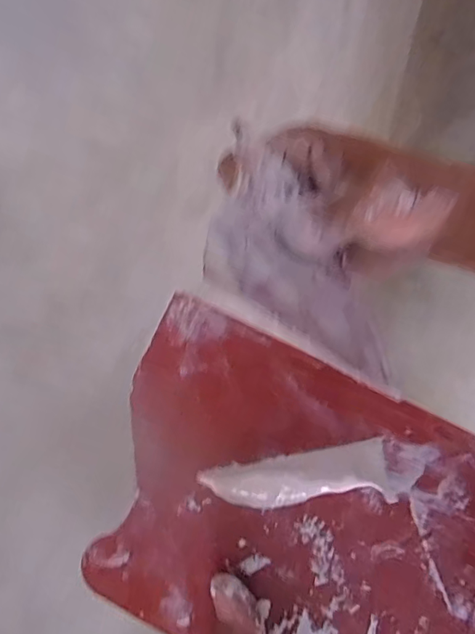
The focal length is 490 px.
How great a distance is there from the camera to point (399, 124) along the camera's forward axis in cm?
100.2

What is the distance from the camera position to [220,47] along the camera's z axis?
0.410 metres

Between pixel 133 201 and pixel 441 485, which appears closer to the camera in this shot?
pixel 441 485

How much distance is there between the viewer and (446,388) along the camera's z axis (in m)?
1.186

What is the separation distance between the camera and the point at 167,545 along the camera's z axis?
22.9 centimetres

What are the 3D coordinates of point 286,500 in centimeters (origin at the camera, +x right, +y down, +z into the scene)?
(2.2, 8.5, 23.1)

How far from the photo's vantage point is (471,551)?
0.765 ft

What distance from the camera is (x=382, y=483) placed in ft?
0.761

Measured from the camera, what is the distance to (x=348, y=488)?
0.230m

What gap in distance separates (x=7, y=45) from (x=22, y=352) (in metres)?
0.191

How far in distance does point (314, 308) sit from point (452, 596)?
147mm

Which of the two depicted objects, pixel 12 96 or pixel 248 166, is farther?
pixel 12 96

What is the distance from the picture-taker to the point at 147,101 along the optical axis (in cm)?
35.5

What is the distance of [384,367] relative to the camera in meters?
0.233

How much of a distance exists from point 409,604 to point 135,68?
1.157ft

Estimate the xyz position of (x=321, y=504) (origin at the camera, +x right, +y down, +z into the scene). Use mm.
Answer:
(38, 86, 231)

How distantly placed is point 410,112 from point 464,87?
99 mm

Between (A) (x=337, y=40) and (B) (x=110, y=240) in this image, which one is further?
(A) (x=337, y=40)

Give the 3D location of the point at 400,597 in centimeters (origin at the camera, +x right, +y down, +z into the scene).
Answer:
(7.3, 12.6, 22.9)

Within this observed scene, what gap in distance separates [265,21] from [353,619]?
480mm

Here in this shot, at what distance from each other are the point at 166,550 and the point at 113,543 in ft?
0.083

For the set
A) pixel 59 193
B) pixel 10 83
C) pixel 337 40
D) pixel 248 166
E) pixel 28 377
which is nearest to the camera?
pixel 248 166

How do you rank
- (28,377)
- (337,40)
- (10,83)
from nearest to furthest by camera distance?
(10,83)
(28,377)
(337,40)
